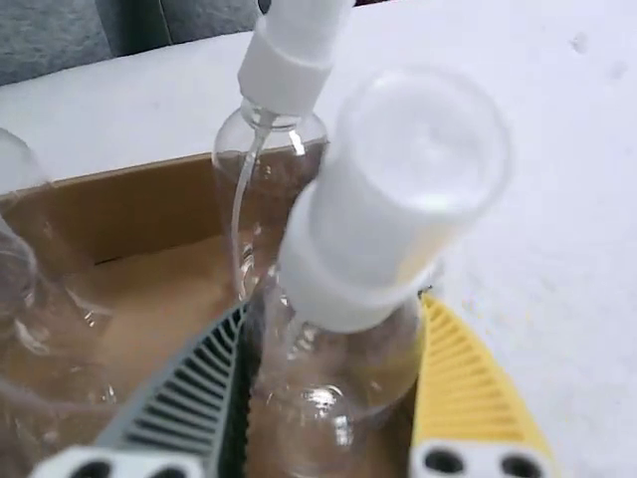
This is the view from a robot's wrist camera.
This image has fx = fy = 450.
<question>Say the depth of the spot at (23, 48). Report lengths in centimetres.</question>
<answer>The spot at (23, 48) sits about 30.2 centimetres away.</answer>
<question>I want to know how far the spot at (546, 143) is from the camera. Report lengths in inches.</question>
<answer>It's about 13.4 inches away.</answer>
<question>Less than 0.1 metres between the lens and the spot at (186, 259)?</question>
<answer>nope</answer>
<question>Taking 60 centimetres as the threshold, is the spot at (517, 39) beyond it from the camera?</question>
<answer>nope</answer>
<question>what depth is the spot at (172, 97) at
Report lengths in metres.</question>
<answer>About 0.349 metres.</answer>
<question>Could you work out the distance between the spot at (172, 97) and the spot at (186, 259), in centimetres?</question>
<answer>Around 17.1 centimetres.</answer>
